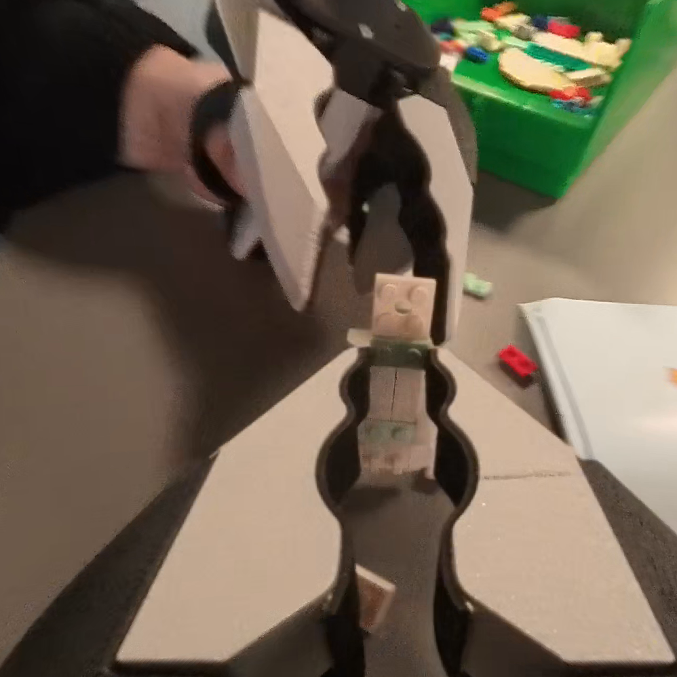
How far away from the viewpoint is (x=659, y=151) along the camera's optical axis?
0.36 meters

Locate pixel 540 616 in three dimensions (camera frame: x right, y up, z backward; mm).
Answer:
(26, -35, -63)

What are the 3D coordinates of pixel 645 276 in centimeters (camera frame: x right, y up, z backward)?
(16.2, 3.1, -27.5)

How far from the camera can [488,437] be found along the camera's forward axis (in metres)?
0.10

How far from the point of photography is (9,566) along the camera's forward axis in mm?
178

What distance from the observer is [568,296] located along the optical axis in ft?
0.86

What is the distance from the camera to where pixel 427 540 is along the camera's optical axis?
17.9 cm

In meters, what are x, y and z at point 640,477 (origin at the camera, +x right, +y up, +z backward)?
(0.111, -0.051, -0.184)

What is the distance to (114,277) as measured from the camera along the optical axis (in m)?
0.27

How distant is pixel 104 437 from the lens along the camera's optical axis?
0.21 meters

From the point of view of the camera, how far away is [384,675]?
5.91 inches

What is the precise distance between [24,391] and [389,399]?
0.15m

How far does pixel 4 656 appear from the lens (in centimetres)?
15.9
